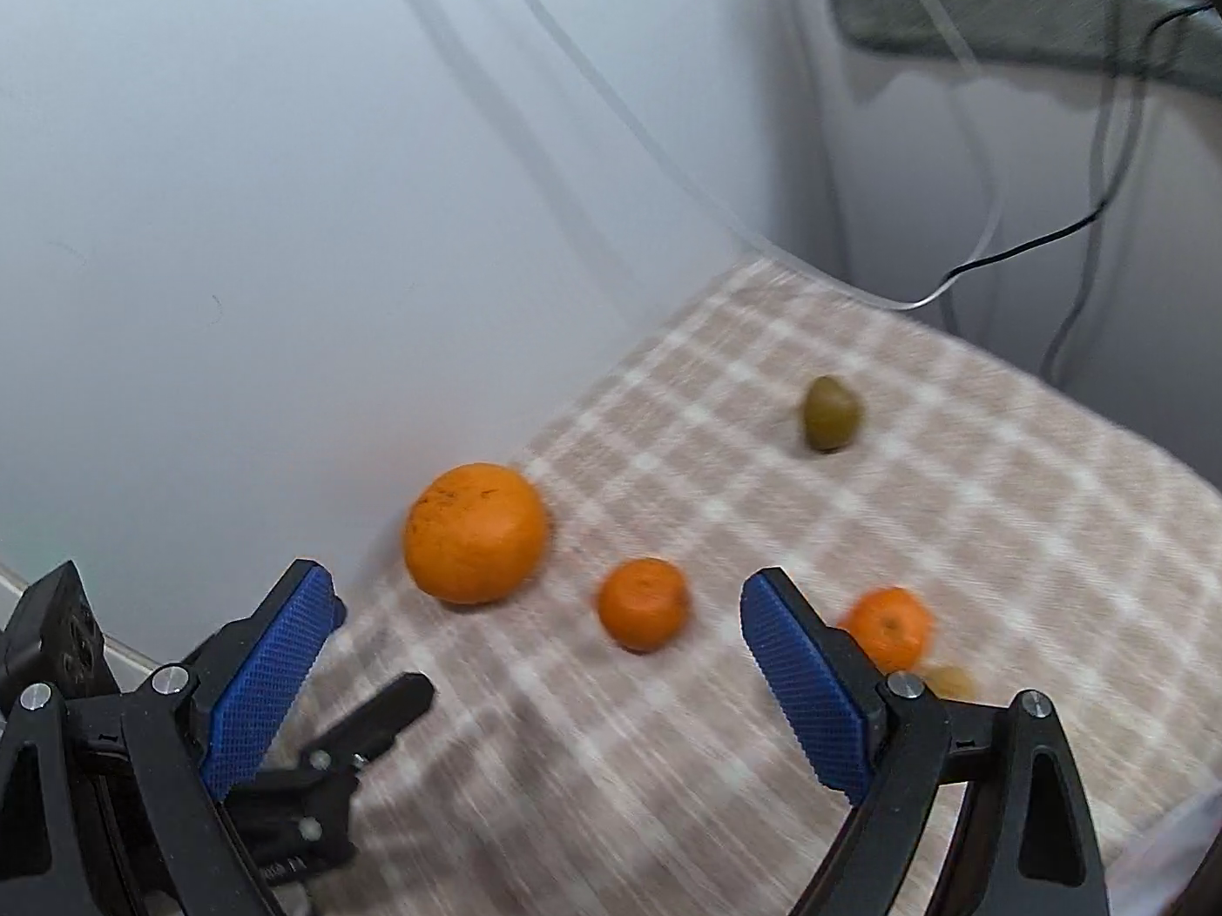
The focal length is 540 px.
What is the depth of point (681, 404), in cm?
28.6
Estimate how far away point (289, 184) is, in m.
0.20
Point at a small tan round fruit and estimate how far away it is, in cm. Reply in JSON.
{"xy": [832, 412], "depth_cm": 21.3}
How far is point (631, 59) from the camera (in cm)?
24.8
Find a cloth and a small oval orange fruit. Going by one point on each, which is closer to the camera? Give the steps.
Cloth: pixel (595, 821), depth ≈ 16.3 cm
Small oval orange fruit: pixel (478, 526), depth ≈ 23.3 cm
Comparison: 16.3 < 23.3
Closer to the camera: cloth
